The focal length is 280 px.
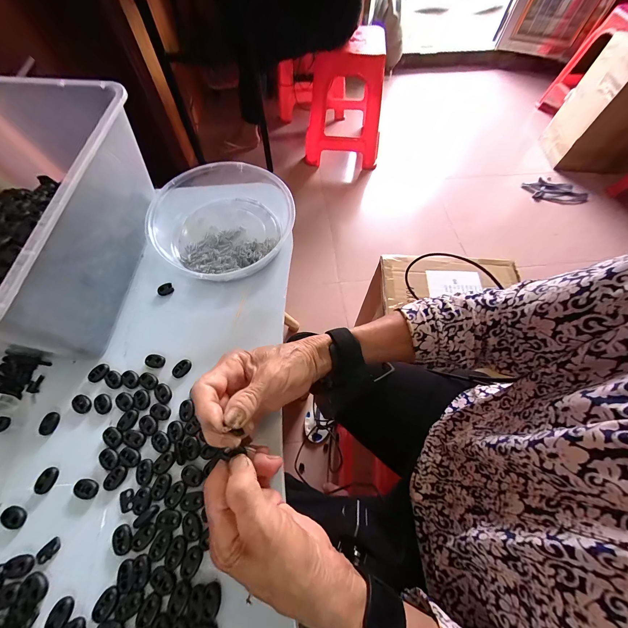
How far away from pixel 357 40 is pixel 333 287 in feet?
3.899

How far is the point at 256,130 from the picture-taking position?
1.706 metres

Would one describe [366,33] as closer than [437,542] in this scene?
No

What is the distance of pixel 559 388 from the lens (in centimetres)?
26.2

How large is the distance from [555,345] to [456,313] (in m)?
0.090

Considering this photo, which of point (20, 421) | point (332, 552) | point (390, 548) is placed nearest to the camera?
point (332, 552)

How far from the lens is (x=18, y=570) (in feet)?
0.765

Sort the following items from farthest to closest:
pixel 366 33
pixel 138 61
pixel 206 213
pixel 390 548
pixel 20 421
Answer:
pixel 366 33
pixel 138 61
pixel 206 213
pixel 20 421
pixel 390 548

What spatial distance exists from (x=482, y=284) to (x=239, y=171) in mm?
597

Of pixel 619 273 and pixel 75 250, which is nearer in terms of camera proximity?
pixel 619 273

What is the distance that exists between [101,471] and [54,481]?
0.150 ft

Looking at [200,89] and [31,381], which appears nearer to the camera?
[31,381]

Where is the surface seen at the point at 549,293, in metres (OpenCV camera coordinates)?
(0.217, -0.018, 0.255)

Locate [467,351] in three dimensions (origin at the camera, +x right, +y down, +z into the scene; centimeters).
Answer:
(17.9, 4.3, 32.4)

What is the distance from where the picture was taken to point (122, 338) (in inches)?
12.97

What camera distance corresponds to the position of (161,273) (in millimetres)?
359

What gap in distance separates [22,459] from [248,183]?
417 mm

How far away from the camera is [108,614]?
221 millimetres

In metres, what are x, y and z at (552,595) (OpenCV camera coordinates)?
(0.161, 0.189, 0.187)

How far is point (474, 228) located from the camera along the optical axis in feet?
5.375

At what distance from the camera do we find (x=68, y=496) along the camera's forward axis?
0.260 metres

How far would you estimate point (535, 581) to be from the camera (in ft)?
0.658
